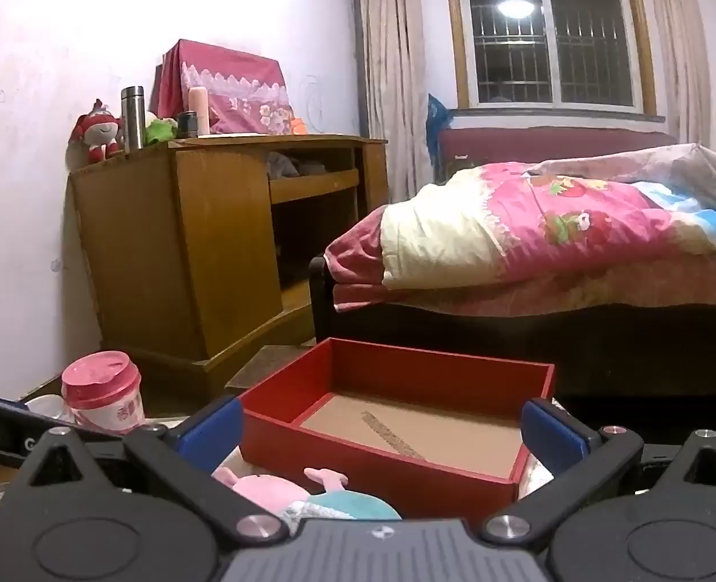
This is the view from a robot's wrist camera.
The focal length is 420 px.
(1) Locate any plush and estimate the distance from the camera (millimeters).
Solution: (287, 493), 272 millimetres
